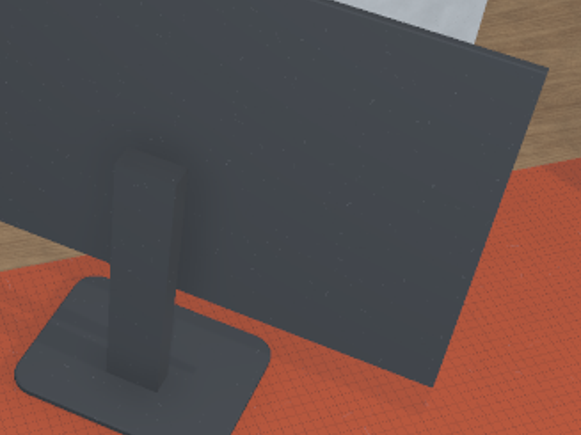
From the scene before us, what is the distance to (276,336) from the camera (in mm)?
1243

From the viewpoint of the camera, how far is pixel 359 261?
3.242 ft

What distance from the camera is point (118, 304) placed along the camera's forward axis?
1093mm

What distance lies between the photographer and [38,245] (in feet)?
7.396

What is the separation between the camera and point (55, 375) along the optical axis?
3.785 feet

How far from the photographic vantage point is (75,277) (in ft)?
4.146

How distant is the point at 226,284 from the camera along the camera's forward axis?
1.064 meters

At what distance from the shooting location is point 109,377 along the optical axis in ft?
3.811
